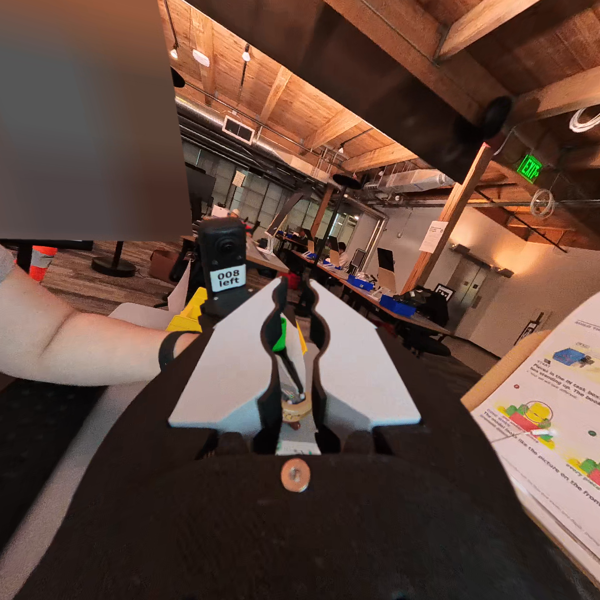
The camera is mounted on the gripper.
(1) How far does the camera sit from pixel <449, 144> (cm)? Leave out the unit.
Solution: 295.7
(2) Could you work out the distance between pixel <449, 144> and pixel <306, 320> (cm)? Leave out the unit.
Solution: 276.9
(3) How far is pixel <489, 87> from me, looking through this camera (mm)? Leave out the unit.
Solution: 2865
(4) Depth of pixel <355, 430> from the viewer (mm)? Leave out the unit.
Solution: 61
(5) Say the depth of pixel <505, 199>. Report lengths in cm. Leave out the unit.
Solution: 482.4
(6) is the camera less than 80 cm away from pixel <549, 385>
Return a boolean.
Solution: true
